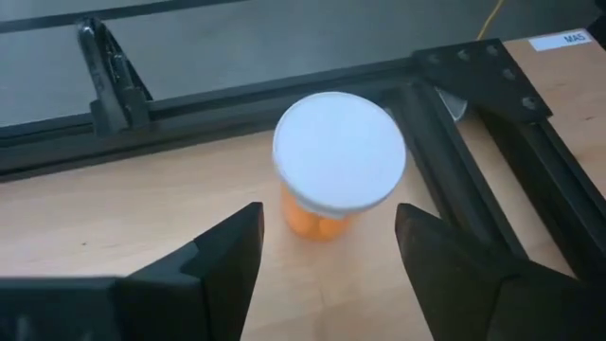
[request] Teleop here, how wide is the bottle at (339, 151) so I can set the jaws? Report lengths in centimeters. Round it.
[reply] Something like 4 centimeters.
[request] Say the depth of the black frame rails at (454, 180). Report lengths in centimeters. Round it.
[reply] 15 centimeters, roughly.
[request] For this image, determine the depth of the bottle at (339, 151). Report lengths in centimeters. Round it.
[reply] That's 11 centimeters.
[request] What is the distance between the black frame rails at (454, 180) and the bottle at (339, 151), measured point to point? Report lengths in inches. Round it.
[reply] Approximately 3 inches.
